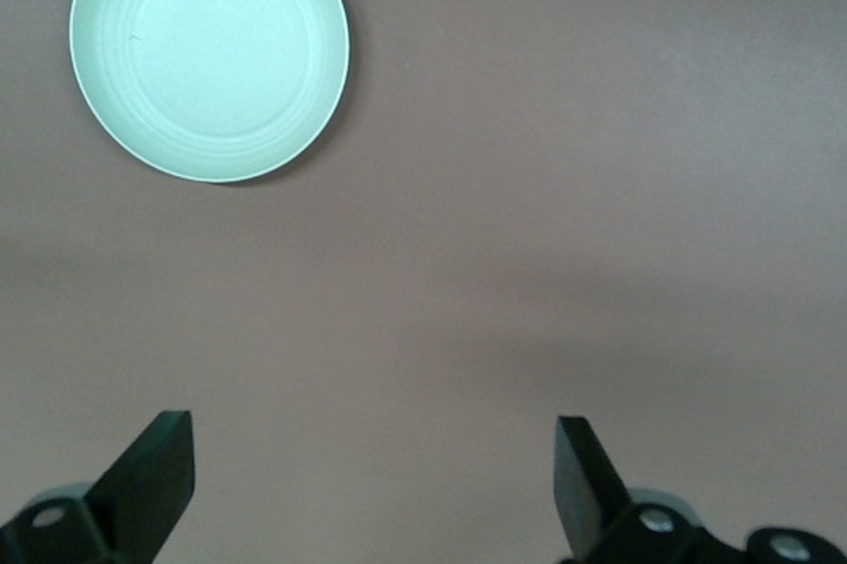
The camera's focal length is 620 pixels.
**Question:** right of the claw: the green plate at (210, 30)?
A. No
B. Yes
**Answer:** A

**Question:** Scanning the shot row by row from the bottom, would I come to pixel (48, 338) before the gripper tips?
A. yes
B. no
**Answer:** B

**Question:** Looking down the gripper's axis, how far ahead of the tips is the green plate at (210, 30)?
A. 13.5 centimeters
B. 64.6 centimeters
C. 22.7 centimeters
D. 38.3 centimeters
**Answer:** D

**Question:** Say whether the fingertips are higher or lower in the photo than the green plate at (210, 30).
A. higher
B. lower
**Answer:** B

